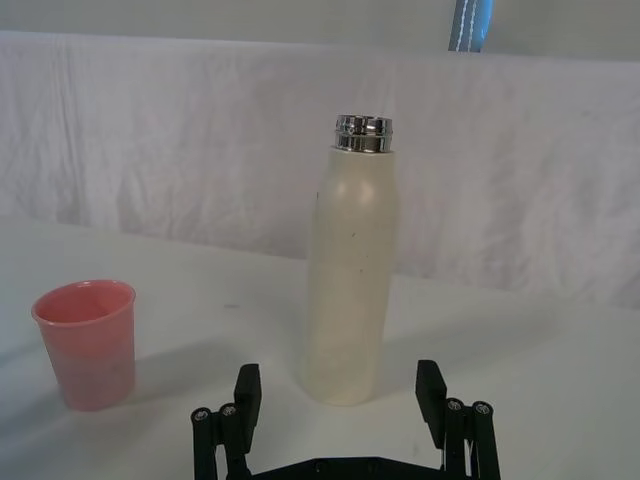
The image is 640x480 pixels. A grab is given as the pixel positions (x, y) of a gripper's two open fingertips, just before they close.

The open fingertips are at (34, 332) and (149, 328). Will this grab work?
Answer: Yes

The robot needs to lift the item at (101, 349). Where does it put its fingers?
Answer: [[21, 347], [152, 317]]

